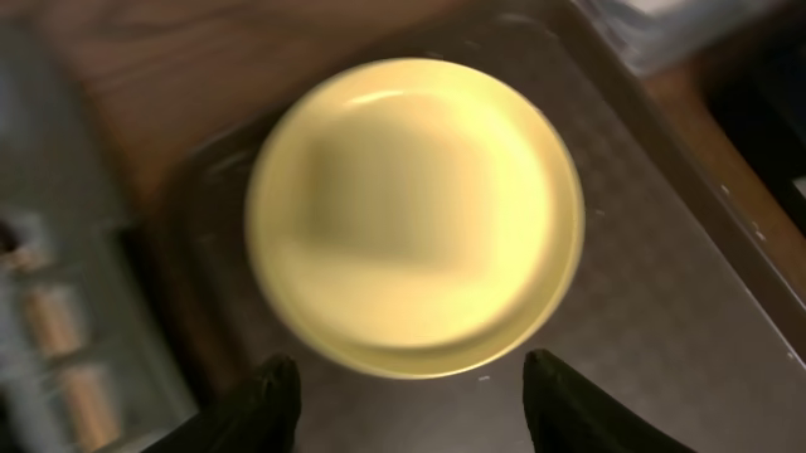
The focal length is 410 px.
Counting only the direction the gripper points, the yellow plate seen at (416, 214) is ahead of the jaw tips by 0.154 m.
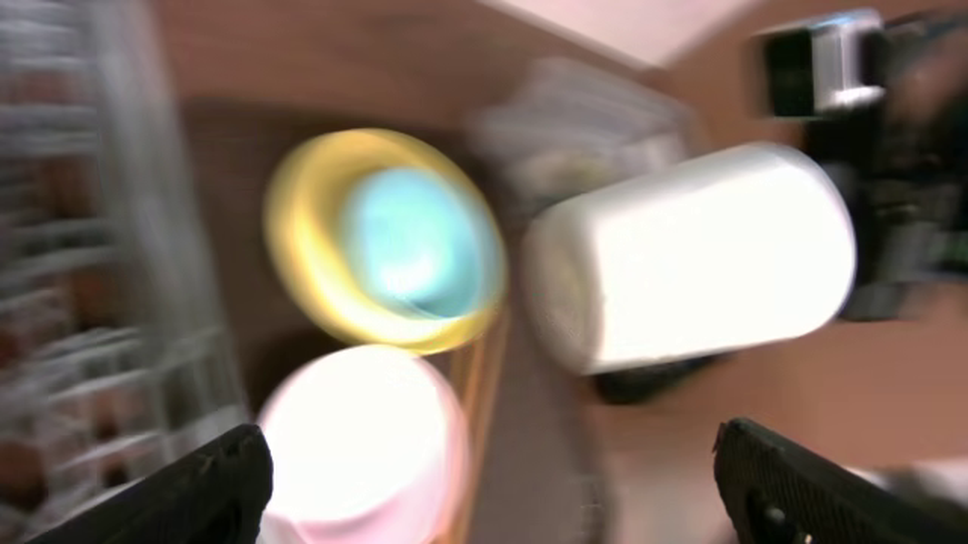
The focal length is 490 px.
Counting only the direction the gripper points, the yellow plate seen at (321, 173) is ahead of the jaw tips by 0.292 m.
